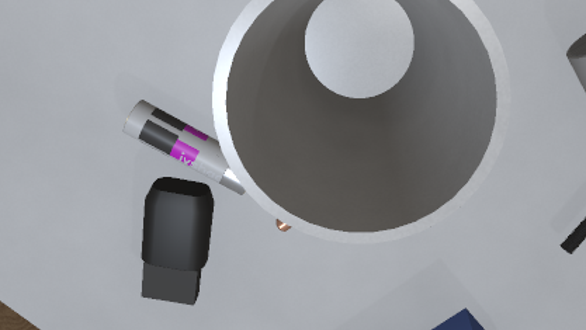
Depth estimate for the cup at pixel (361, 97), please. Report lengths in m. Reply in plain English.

The depth of the cup at pixel (361, 97) is 0.22 m.

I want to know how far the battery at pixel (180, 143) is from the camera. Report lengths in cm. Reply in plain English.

Measured from the camera, the battery at pixel (180, 143) is 22 cm away.

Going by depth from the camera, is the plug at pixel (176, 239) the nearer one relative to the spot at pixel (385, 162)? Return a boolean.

false

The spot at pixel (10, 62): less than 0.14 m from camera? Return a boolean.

false

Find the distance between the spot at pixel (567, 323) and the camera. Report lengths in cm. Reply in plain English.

The camera is separated from the spot at pixel (567, 323) by 25 cm.

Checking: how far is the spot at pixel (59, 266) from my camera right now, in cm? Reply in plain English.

The depth of the spot at pixel (59, 266) is 26 cm.

